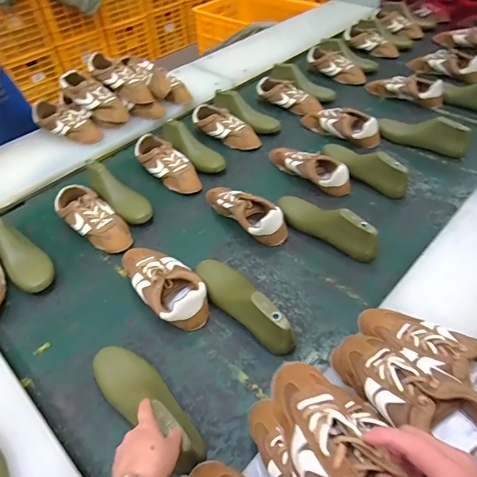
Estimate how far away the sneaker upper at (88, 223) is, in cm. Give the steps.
Edge pixels: (61, 189), (126, 250)
Physical size ≈ 20.8 cm
Size in pixels = √((126 − 61)² + (250 − 189)²) = 89 px
Focal length ≈ 390 px
Depth = focal length × physical size ÷ size in pixels = 390 × 20.8 ÷ 89 = 91.1 cm
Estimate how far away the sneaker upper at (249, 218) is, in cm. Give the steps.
Edge pixels: (210, 189), (286, 240)
Physical size ≈ 21.0 cm
Size in pixels = √((286 − 210)² + (240 − 189)²) = 92 px
Depth = focal length × physical size ÷ size in pixels = 390 × 21.0 ÷ 92 = 89.0 cm
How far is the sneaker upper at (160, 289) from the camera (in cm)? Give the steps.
Edge pixels: (130, 248), (205, 323)
Physical size ≈ 21.2 cm
Size in pixels = √((205 − 130)² + (323 − 248)²) = 106 px
Depth = focal length × physical size ÷ size in pixels = 390 × 21.2 ÷ 106 = 78.0 cm
